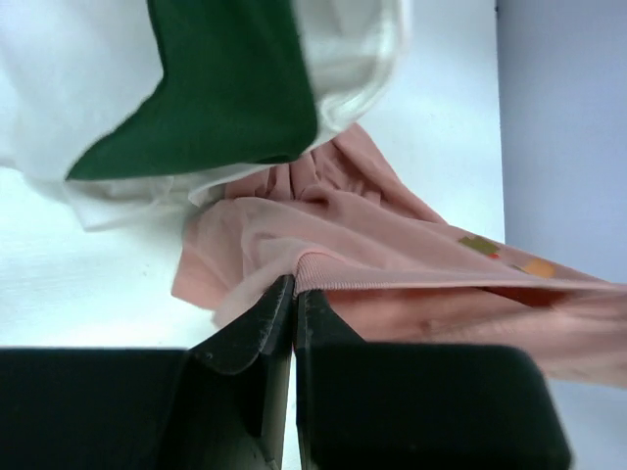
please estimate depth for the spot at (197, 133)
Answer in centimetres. 17.8 centimetres
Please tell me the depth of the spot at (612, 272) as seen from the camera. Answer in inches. 23.2 inches
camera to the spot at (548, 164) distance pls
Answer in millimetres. 655 millimetres
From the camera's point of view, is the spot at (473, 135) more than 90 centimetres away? no
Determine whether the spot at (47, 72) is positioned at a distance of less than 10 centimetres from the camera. no
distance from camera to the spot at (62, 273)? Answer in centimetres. 32.4 centimetres
